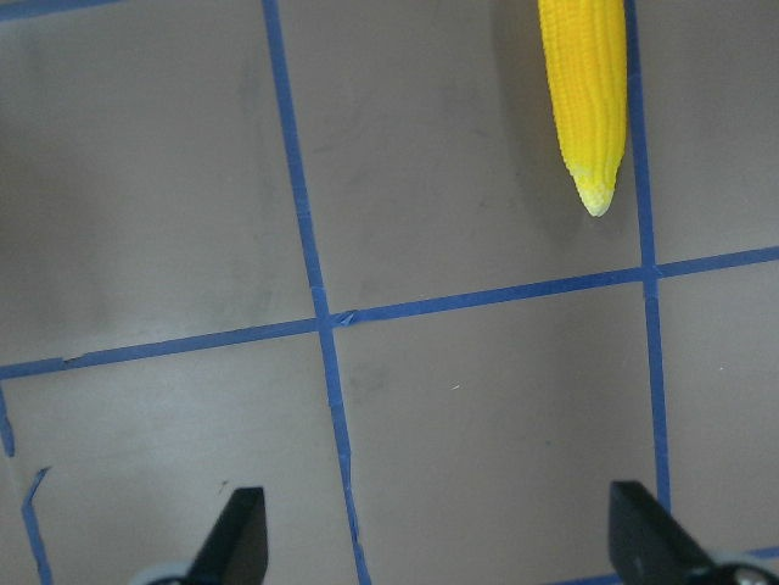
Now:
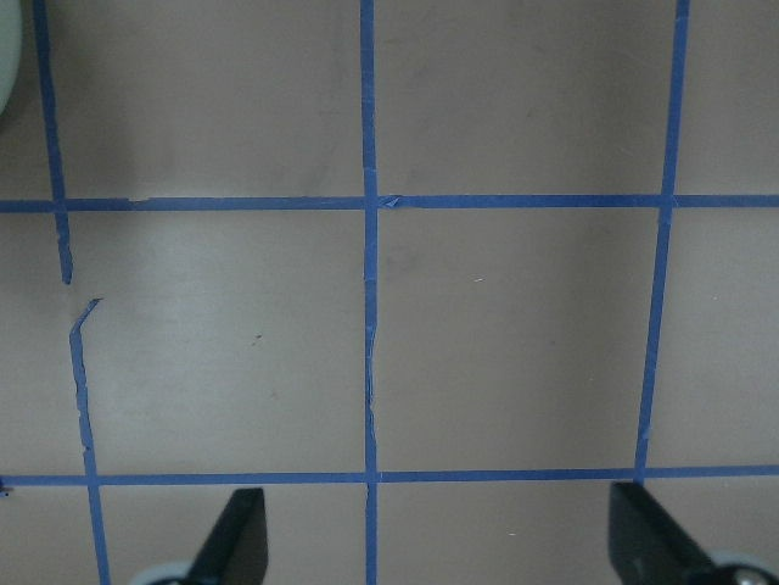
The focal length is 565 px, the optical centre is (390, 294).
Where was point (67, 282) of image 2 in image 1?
[10, 454]
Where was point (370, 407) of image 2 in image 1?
[359, 541]
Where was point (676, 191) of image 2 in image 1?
[657, 261]
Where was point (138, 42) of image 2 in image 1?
[47, 192]
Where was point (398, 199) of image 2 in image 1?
[353, 314]
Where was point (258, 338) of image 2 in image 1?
[224, 484]
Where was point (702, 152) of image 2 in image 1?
[680, 216]
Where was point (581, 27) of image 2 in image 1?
[522, 104]
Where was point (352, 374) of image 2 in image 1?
[333, 509]
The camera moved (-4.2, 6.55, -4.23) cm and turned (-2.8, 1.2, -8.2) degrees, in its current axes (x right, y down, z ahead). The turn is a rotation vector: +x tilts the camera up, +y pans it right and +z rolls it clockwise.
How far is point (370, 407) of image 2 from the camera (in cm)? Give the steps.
In image 1: (359, 541)
Lens distortion: small
Corrected for the turn = (359, 541) rotated by (2.8, -1.2, 8.2) degrees = (316, 502)
Shift in y = 502 - 407 = 95 px
Pixels from centre = 502 - 294 = 208 px
Depth = (focal length * move down - pixels from centre * move ahead) / shift = (565 * 6.55 - 208 * (-4.23)) / 95 = (3700.75 - (-879.84)) / 95 = 4580.59 / 95 = 48.2 cm
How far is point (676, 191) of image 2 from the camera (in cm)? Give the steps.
In image 1: (657, 261)
Lens distortion: small
Corrected for the turn = (657, 261) rotated by (2.8, -1.2, 8.2) degrees = (647, 271)
Shift in y = 271 - 191 = 80 px
Pixels from centre = 271 - 294 = -23 px
Depth = (focal length * move down - pixels from centre * move ahead) / shift = (565 * 6.55 - (-23) * (-4.23)) / 80 = (3700.75 - 97.29) / 80 = 3603.46 / 80 = 45.0 cm
